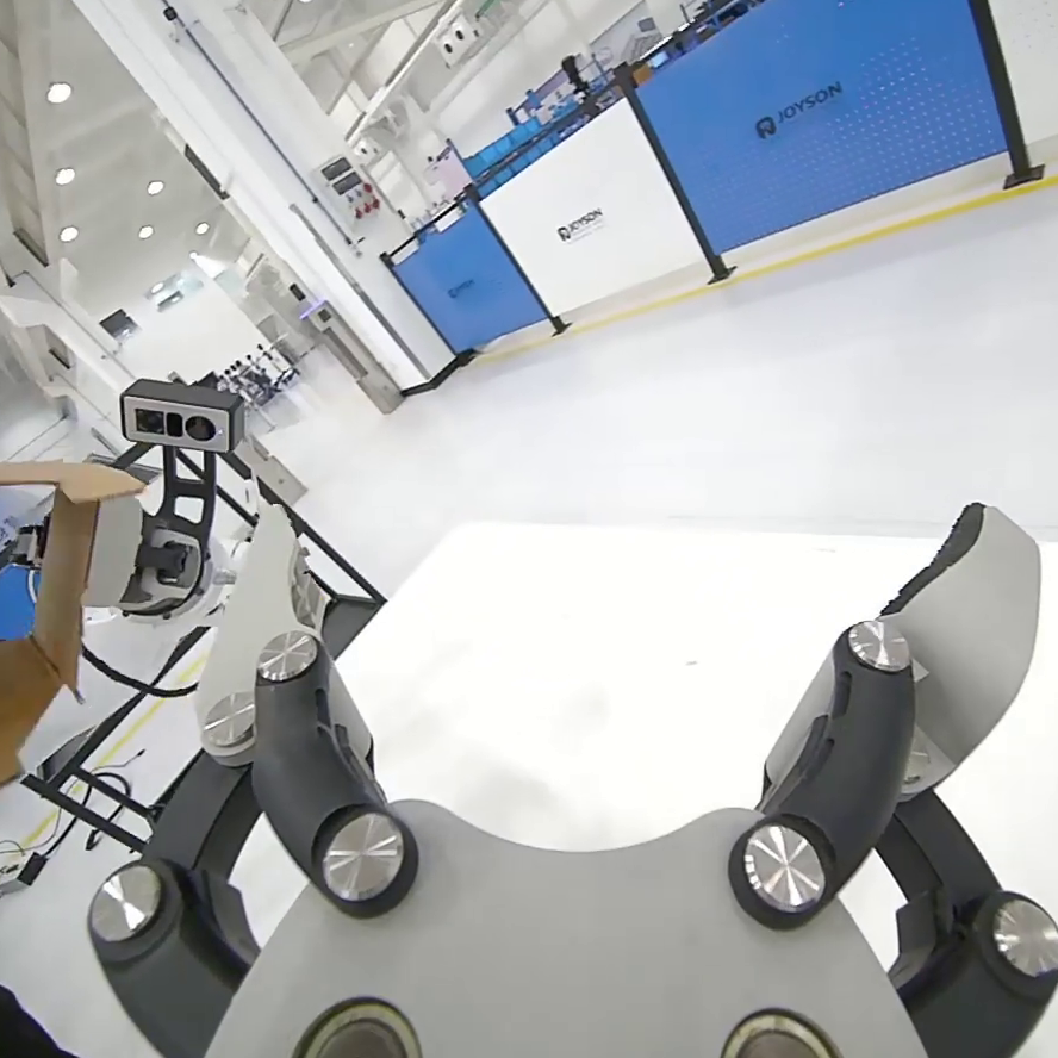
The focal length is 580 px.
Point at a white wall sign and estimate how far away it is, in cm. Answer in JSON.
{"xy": [596, 224], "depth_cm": 306.6}
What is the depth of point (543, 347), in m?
3.861
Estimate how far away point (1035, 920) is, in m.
0.066
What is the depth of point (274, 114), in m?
3.140
